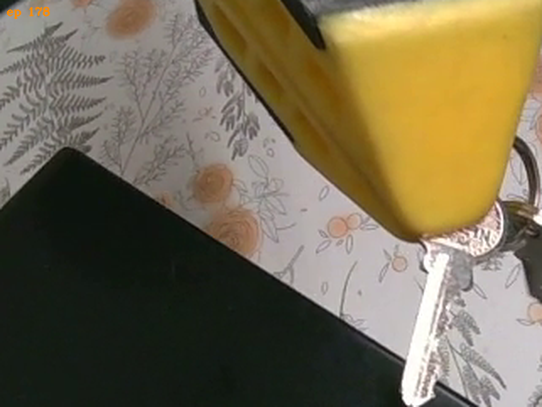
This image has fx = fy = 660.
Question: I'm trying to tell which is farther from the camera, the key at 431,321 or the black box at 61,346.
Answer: the black box

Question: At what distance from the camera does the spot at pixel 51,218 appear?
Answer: 14.6cm

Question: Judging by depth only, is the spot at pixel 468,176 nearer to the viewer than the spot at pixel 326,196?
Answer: yes

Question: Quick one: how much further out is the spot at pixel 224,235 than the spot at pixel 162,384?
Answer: 26.5cm

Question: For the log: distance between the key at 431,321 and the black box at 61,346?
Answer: 7.3cm

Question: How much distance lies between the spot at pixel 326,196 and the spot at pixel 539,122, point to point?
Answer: 12.6cm

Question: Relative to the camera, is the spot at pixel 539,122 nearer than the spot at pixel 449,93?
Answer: no

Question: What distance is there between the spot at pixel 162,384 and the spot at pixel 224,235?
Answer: 26.6cm

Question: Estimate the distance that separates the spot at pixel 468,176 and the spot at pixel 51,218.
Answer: 9.0cm

